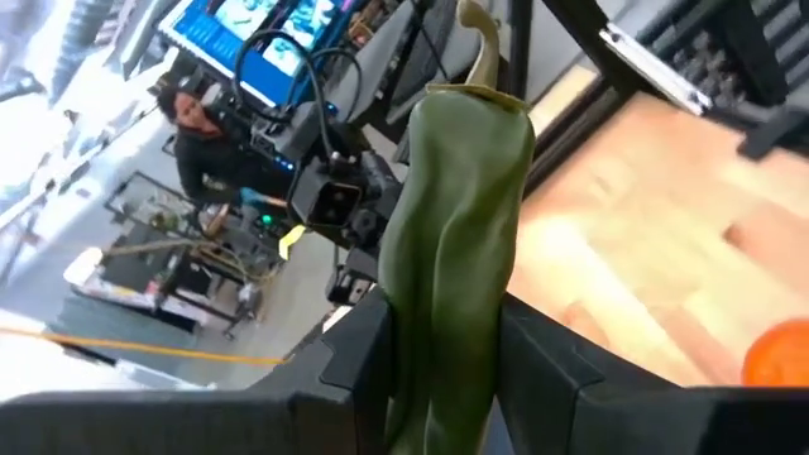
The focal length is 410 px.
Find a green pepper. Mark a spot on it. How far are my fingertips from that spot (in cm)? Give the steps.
Where the fingertips would meet: pixel (445, 302), depth ≈ 11.0 cm
Green pepper: pixel (450, 233), depth ≈ 9.1 cm
Forward = object depth - fingertip depth = 9.1 - 11.0 = -1.9 cm
Right of the fingertips ≈ -0.1 cm
Down from the fingertips ≈ -1.9 cm
Total distance = √(forward² + right² + down²) = √((-1.9)² + (-0.1)² + (-1.9)²) = 2.7 cm
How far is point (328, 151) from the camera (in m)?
0.39
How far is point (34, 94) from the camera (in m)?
4.12
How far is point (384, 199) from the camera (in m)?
0.34
